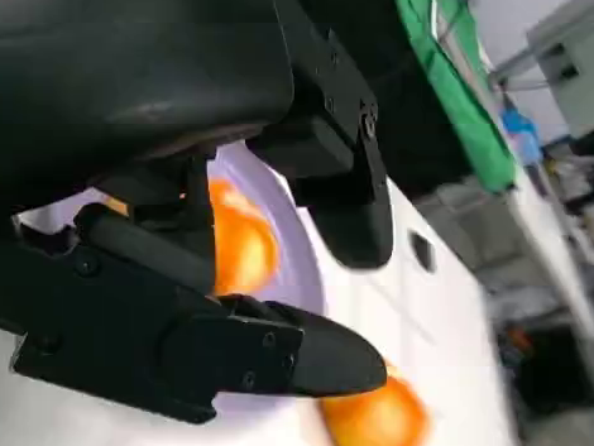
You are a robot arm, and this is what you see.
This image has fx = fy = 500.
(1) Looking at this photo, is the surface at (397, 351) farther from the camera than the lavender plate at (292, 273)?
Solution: Yep
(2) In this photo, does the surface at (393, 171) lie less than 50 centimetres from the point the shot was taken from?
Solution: Nope
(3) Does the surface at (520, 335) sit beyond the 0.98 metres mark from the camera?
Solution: Yep
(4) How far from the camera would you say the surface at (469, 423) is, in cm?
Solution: Estimated at 52.7 centimetres.
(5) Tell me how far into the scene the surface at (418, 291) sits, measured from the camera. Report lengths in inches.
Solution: About 22.7 inches from the camera.
